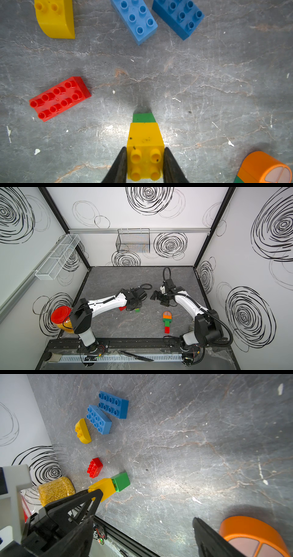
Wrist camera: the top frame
How far does the yellow brick seen at (144, 137) lie from the point of view of this shot? Use a full sentence.
The distance between the lens and the yellow brick seen at (144, 137) is 9.3 centimetres.
What's the z-distance of the surface at (121, 95) from the camera? Use a full sentence.
The distance from the camera to the surface at (121, 95) is 15.9 centimetres.
Find the real distance, not the image one, between the surface at (57, 68) and the yellow brick seen at (144, 137). Use a full sentence.
A straight line from the surface at (57, 68) to the yellow brick seen at (144, 137) would be 15.3 centimetres long.
Camera distance of the surface at (112, 170)? Use a full sentence.
The range from the camera to the surface at (112, 170) is 6.6 centimetres.
Looking at this photo, what's the depth of the surface at (36, 170)? Use a full sentence.
From where the picture was taken, the surface at (36, 170) is about 16.3 centimetres away.
What depth does the camera see the surface at (85, 33) at? Use a full sentence.
In this image, the depth of the surface at (85, 33) is roughly 14.2 centimetres.
Depth to the surface at (123, 80), please. Use a full sentence.
The range from the camera to the surface at (123, 80) is 15.6 centimetres.
